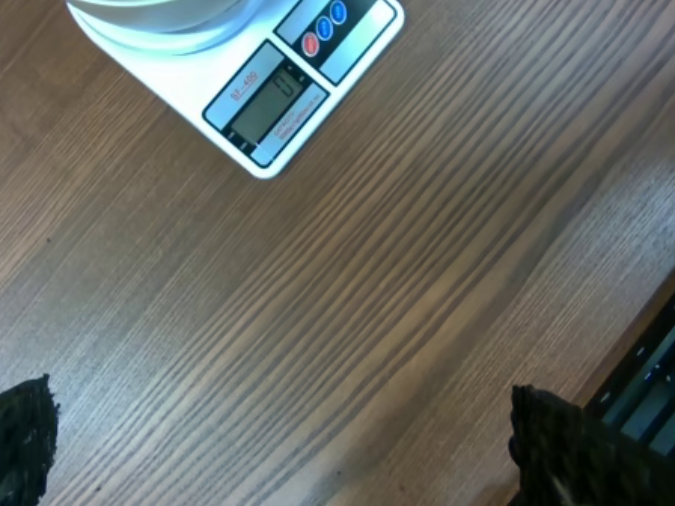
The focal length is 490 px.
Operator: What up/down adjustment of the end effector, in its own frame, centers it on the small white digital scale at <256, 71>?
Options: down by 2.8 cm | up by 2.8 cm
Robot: up by 2.8 cm
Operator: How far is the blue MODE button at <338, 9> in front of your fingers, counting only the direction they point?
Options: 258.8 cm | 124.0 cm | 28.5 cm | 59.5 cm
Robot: 28.5 cm
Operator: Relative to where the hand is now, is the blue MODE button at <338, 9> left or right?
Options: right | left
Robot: right
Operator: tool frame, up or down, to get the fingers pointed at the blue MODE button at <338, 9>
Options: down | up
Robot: up
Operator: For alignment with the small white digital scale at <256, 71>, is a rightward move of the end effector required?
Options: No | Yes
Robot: No
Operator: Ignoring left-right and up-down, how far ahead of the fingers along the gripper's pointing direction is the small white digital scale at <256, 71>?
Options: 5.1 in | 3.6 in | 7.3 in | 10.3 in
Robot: 10.3 in
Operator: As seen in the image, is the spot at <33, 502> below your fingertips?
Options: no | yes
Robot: yes
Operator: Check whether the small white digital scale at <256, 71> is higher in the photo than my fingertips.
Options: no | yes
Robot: yes
